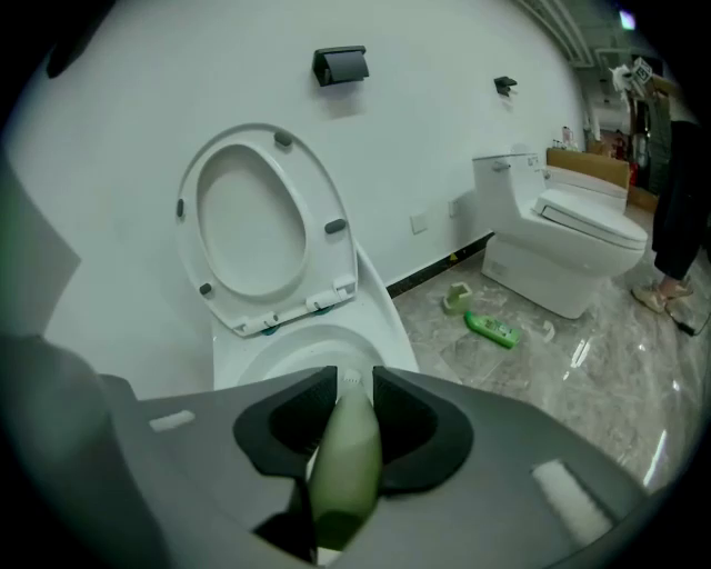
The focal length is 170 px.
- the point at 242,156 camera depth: 0.231 metres
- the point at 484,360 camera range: 0.489 metres
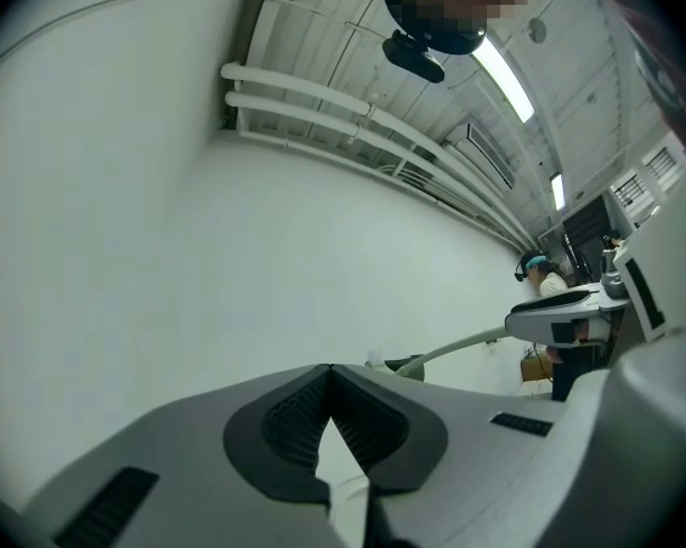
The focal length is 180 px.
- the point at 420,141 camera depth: 1.204 metres
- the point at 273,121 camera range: 1.228 metres
